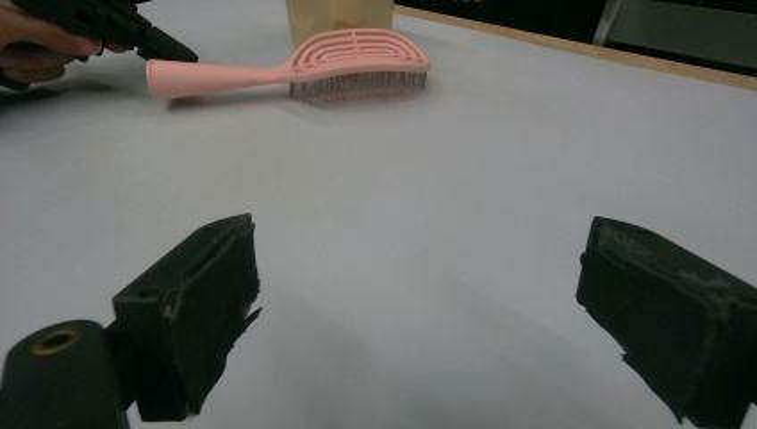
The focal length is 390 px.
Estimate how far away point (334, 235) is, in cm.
21.1
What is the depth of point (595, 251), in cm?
8.5
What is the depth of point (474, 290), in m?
0.183
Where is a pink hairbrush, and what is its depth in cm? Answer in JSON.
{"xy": [356, 63], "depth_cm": 29.7}
